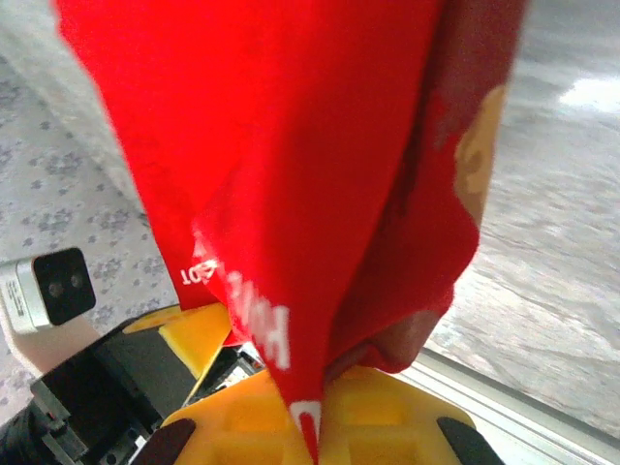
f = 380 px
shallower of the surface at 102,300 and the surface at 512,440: the surface at 512,440
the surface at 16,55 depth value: 15.9 in
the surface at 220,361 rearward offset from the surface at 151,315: 7.2 in
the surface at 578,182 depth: 4.2 in
